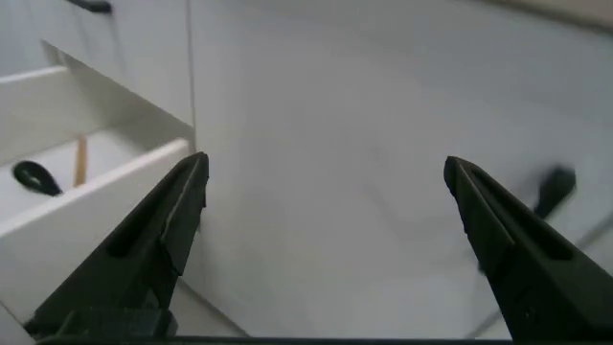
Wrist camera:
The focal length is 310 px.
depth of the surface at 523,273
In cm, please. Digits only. 8.0
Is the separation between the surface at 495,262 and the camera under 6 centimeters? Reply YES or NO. NO
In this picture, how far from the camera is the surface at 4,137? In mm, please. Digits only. 513
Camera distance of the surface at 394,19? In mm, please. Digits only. 237
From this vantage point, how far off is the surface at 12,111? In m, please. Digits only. 0.508
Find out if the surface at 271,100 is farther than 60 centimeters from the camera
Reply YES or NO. NO
